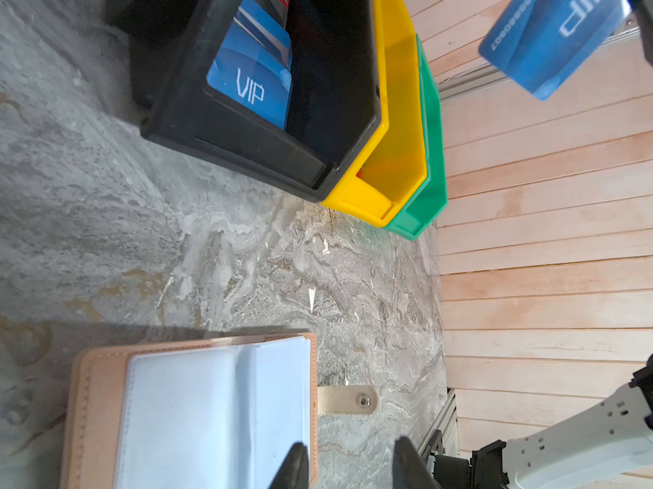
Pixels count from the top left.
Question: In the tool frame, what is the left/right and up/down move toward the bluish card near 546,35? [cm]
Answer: Go 8 centimetres right and 12 centimetres up.

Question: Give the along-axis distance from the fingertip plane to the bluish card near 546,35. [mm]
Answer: The bluish card near 546,35 is 93 millimetres ahead.

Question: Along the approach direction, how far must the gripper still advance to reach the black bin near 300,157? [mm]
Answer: Around 131 millimetres to go.

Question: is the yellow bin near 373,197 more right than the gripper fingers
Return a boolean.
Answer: True

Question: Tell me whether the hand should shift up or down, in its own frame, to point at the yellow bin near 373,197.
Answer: The gripper should go up.

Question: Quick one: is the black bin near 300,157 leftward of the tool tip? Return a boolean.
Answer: True

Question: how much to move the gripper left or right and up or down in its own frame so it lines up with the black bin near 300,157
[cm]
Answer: Shift 3 centimetres left and 7 centimetres up.

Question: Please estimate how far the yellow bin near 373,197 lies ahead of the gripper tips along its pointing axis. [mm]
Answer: 215 millimetres along the approach axis.

